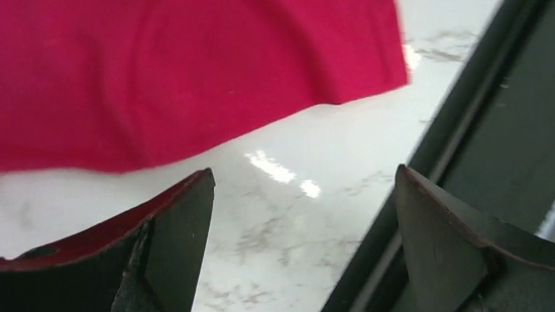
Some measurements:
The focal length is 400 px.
Q: Sideways, where's the cloth @ (160, 20) compared to the fingertips, in mm? Format: JSON Positive means right.
A: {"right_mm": -83}
Q: Report the distance the cloth @ (160, 20) lies ahead of the fingertips along the gripper's heading. (Unit: mm) Format: JSON
A: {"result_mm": 114}
